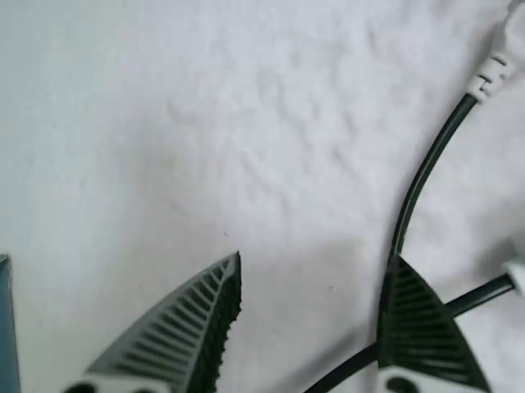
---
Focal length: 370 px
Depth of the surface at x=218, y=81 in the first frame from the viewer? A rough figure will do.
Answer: Roughly 17 centimeters
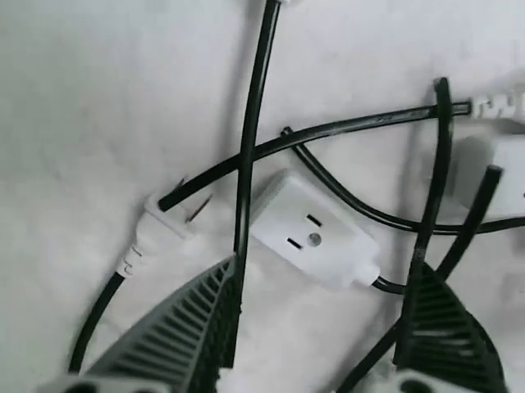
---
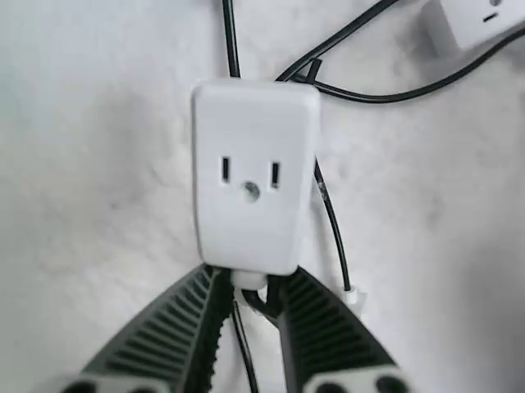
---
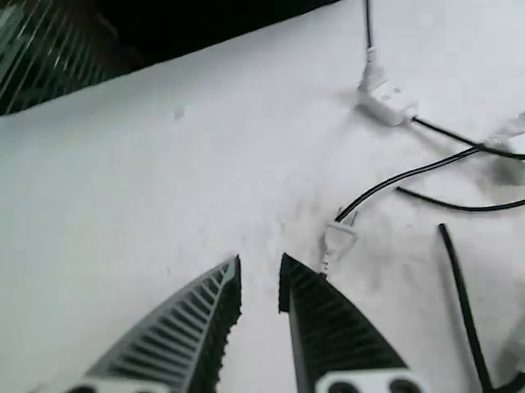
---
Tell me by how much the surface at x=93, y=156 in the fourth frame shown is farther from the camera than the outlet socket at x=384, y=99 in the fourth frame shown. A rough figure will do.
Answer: Roughly 11 centimeters
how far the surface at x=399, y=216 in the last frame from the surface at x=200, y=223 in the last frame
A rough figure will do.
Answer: Roughly 16 centimeters
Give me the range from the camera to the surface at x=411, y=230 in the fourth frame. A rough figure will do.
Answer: Roughly 26 centimeters
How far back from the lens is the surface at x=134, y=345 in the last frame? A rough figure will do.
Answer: Roughly 9 centimeters
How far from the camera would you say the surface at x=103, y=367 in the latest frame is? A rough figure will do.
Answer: Roughly 8 centimeters
